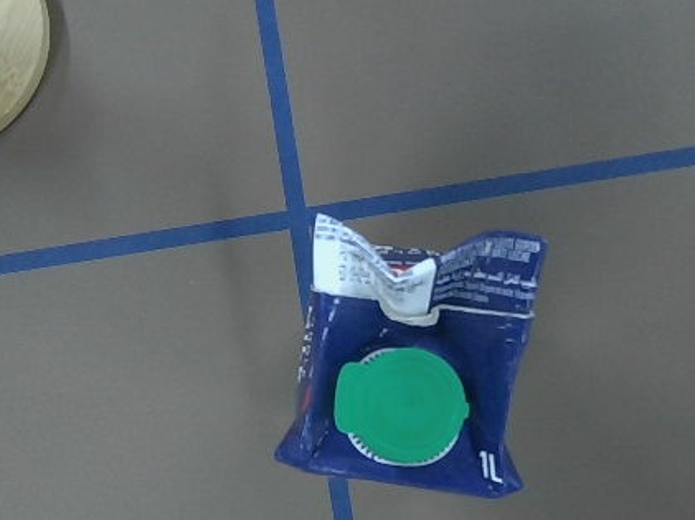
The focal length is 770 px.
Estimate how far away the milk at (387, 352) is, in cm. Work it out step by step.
True size ≈ 6.0 cm
Opposite edges: (302, 344), (519, 366)
Size in pixels = √((519 - 302)² + (366 - 344)²) = 218 px
Distance = focal length × true size / size in pixels = 770 × 6.0 / 218 = 21.2 cm
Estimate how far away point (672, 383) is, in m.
0.396
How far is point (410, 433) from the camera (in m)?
0.204
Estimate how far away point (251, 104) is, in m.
0.404
